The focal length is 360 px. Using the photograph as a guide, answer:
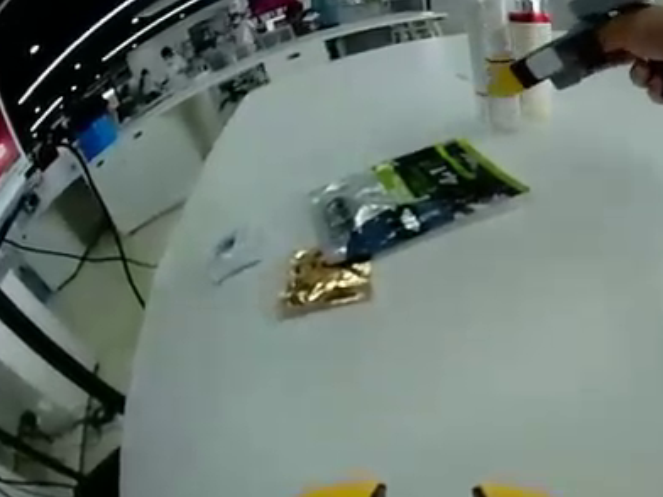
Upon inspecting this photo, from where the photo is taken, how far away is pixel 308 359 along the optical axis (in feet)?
0.649

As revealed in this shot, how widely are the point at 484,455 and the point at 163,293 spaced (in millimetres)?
304

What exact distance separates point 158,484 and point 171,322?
0.135 metres

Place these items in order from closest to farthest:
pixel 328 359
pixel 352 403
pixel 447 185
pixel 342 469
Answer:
pixel 342 469
pixel 352 403
pixel 328 359
pixel 447 185

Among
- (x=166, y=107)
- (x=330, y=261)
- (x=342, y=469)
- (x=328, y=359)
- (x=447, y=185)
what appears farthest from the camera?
(x=166, y=107)

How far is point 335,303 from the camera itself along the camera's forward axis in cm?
22.2

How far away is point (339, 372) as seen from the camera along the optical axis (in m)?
0.184

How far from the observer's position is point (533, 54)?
0.227 meters

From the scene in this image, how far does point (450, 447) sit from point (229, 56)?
4941 millimetres

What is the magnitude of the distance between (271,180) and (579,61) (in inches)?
12.77

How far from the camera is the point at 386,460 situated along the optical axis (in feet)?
0.455

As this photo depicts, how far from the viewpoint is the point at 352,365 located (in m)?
0.183

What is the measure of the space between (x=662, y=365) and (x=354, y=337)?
0.170 metres

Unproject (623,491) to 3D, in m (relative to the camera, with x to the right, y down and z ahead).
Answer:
(0.114, 0.096, 0.083)

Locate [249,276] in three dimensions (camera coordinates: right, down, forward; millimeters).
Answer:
(-65, 20, 279)

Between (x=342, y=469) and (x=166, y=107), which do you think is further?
(x=166, y=107)

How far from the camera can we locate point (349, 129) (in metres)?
0.445

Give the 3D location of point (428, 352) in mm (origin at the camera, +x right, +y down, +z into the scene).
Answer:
(49, 53, 173)

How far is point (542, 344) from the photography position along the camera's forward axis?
5.94 inches

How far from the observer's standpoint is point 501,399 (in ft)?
0.454

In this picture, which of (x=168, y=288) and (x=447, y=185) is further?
(x=168, y=288)

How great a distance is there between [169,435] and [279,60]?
2351mm

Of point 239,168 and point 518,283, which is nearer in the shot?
point 518,283
